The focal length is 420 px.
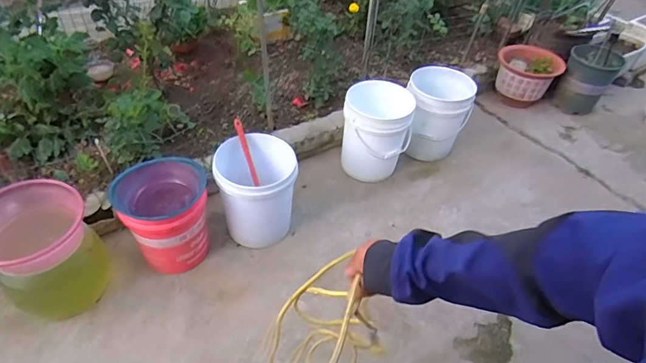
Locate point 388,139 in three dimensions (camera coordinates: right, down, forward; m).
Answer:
(0.287, -0.182, 1.896)

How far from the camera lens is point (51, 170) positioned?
1.843 m

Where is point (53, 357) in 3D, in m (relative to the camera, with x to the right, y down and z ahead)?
(-0.914, 0.597, 1.347)

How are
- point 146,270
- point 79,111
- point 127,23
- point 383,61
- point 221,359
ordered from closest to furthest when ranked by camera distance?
point 221,359, point 146,270, point 127,23, point 79,111, point 383,61

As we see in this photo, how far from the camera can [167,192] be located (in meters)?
1.590

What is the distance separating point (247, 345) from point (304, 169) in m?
0.940

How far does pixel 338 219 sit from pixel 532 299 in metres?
1.465

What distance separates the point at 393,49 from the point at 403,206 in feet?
3.537

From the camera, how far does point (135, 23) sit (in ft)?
6.022

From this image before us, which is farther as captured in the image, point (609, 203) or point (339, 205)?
point (609, 203)

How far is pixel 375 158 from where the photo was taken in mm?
1946

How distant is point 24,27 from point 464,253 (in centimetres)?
215.3

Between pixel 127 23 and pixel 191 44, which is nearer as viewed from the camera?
pixel 127 23

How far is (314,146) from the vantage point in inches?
85.39

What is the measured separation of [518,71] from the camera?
8.228ft

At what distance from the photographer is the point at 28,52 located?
1.511 metres

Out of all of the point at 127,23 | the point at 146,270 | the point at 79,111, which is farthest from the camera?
the point at 79,111

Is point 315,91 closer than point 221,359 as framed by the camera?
No

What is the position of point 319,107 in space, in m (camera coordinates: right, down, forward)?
(-0.023, -0.400, 2.302)

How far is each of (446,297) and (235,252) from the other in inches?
50.83

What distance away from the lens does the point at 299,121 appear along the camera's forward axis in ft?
7.261

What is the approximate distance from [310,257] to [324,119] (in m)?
0.784

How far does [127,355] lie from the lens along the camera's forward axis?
1.375 meters
